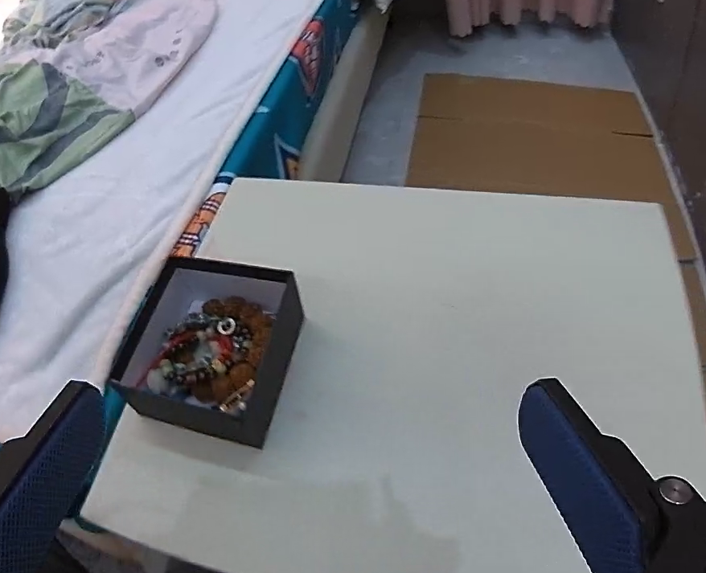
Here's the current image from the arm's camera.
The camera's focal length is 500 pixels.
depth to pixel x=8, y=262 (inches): 18.1
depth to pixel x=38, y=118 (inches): 22.3
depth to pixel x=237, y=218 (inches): 18.4
